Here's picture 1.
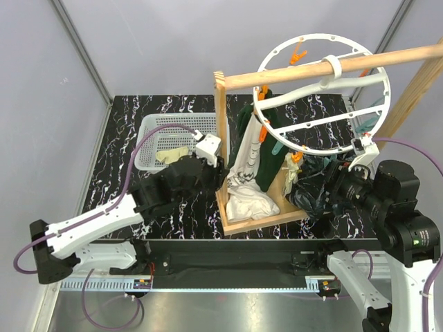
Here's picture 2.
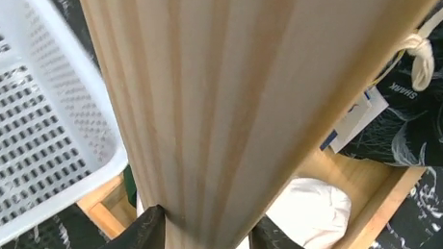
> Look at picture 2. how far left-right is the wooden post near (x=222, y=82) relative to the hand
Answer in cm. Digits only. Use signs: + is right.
0.4
